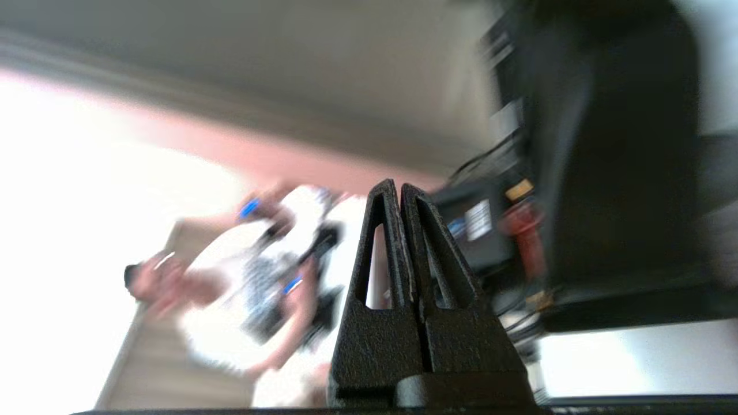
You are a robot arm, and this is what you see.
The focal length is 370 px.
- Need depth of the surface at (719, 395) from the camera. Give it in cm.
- 26.3 centimeters
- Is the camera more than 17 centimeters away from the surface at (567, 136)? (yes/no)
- yes
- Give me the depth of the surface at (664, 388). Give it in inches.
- 11.1 inches
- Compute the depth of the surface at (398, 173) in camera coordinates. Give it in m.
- 1.058 meters
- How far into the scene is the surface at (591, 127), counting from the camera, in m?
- 0.230 meters
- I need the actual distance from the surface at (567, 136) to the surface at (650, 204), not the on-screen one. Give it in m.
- 0.100 meters
